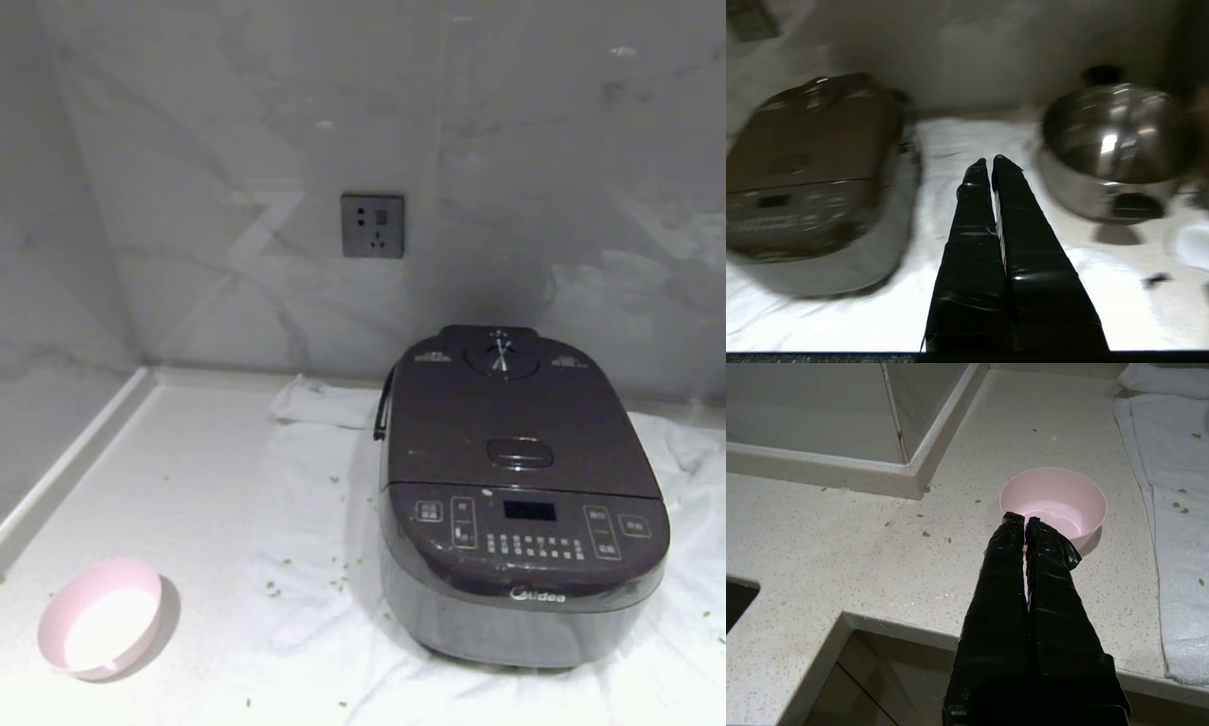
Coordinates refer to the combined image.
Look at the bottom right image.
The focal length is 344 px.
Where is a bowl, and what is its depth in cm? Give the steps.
Location: (1053, 503)
Edges: (1011, 478), (1102, 522)
Apparent span = √((1102 − 1011)² + (522 − 478)²) = 101 px
Physical span ≈ 12.6 cm
Distance from the camera = focal length × physical span ÷ apparent span = 344 × 12.6 ÷ 101 = 42.9 cm
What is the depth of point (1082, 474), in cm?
46.8
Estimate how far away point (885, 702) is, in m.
0.499
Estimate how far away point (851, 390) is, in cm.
35.9
